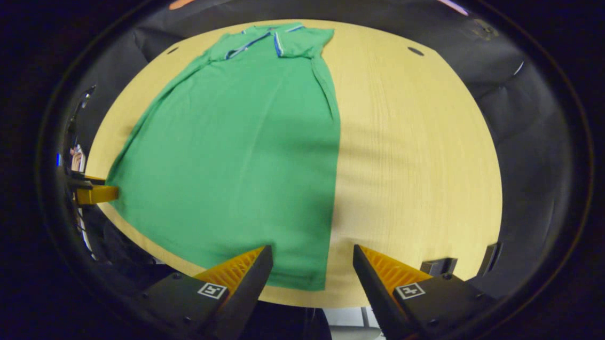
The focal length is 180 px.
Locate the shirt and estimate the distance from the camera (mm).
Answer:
[247, 149], 180 mm

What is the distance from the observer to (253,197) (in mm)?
164

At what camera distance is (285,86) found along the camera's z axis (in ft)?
0.690

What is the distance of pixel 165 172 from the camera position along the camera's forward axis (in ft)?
0.562

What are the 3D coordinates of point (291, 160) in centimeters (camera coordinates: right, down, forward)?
(-1.1, -1.1, 17.6)

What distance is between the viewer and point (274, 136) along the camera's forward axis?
185mm

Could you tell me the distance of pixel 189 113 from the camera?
198mm

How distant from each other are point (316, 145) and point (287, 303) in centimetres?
20.1

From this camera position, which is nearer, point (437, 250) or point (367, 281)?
point (367, 281)

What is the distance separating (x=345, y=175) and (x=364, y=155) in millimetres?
35

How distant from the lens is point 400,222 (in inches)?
6.00

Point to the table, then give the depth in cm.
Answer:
(413, 155), 17.7 cm

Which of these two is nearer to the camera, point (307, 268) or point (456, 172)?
point (307, 268)

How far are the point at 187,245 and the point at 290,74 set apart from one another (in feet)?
0.954

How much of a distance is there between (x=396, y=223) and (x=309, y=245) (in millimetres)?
94

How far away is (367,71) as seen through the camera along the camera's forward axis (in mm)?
230

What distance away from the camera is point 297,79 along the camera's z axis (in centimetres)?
21.5

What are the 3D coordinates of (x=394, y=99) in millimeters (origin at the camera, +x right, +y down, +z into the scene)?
(135, -121, 207)

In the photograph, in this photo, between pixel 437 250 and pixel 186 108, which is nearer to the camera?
pixel 437 250
